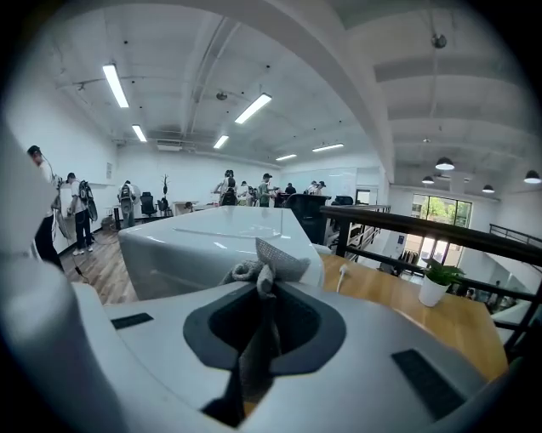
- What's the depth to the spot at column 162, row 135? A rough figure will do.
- 3.5 metres
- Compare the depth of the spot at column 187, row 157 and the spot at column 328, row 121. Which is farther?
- The spot at column 187, row 157
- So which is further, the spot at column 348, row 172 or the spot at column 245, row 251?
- The spot at column 348, row 172
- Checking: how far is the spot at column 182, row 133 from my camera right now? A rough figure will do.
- 3.7 metres
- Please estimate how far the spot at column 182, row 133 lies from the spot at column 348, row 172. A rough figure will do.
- 6.5 metres
